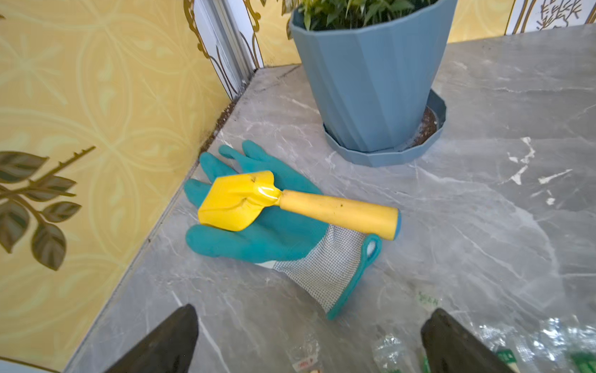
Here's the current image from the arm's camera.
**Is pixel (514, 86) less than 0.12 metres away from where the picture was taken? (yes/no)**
no

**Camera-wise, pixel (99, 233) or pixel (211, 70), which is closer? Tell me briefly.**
I'd say pixel (99, 233).

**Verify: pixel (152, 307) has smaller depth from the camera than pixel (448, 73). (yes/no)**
yes

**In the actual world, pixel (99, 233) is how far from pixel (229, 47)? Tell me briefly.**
About 0.357 metres.

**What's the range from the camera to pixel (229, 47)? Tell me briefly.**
Roughly 0.454 metres from the viewpoint.

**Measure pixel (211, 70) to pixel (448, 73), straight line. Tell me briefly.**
roughly 0.380 metres

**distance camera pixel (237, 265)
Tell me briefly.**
Around 0.221 metres.

